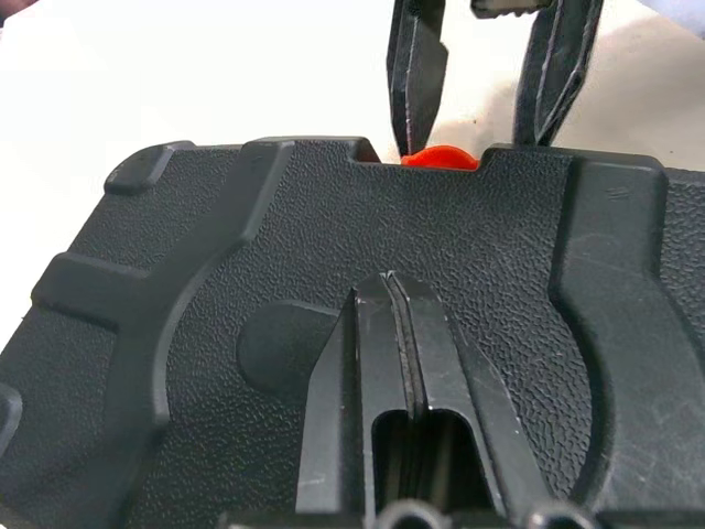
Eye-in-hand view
How far is point (x=525, y=392) away from point (x=660, y=144) in inches? Reply in plain English.
Looks like 4.1 in.
How far from point (x=516, y=206) is point (x=134, y=311) in inches? Reply in plain English.
It's about 5.3 in.
If you measured straight from point (x=626, y=251) to point (x=655, y=314) with a ruler, what would you get in inches? Reply in plain English.
About 0.7 in apart.
